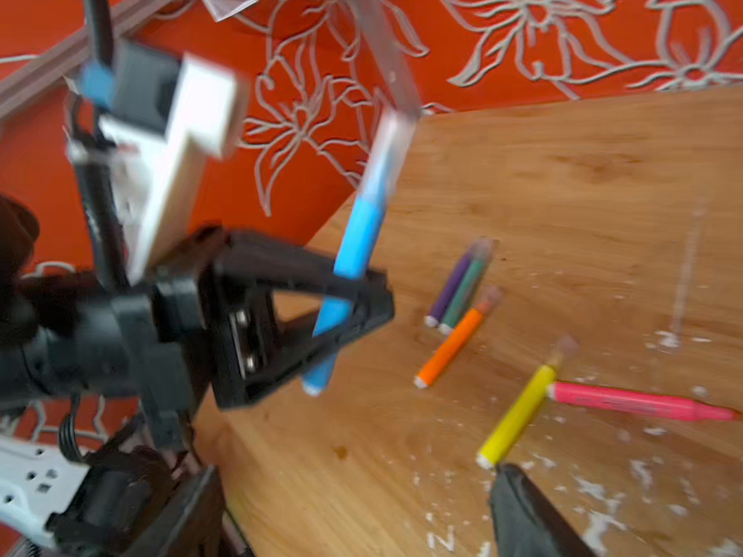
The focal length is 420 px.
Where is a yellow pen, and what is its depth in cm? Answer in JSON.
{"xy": [516, 419], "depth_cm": 35.4}
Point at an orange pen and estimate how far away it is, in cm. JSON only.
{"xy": [478, 312], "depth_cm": 45.4}
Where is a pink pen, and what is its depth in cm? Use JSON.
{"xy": [607, 398], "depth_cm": 33.1}
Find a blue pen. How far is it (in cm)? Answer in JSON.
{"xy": [394, 132], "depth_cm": 17.7}
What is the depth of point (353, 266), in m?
0.19
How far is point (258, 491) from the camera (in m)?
0.45
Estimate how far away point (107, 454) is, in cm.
38.5
